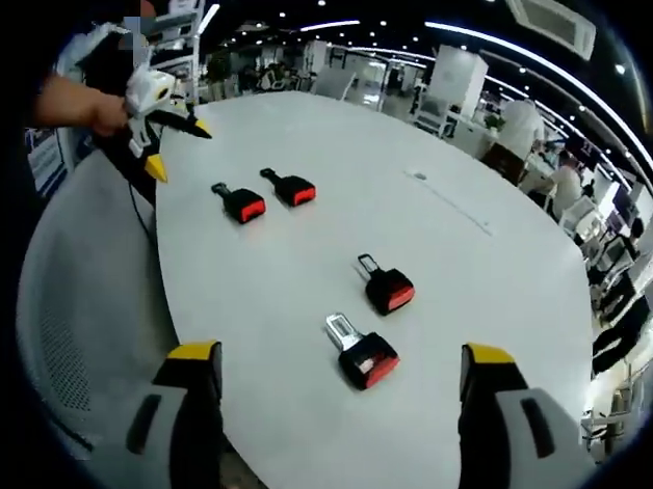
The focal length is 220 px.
The camera sees point (307, 98) at a depth of 119.3 cm.
Depth-wise, point (304, 181) exceeds point (434, 286) by 8.7 cm.
Measured from the camera, the farther of point (282, 378) and point (484, 141) is point (484, 141).
Along the camera's viewing axis, point (183, 231) is 30.2 cm out.
The distance between the lens and point (497, 307) is 28.1 cm.
Taking depth into account, point (484, 141) and point (183, 231) are 308.7 cm apart.
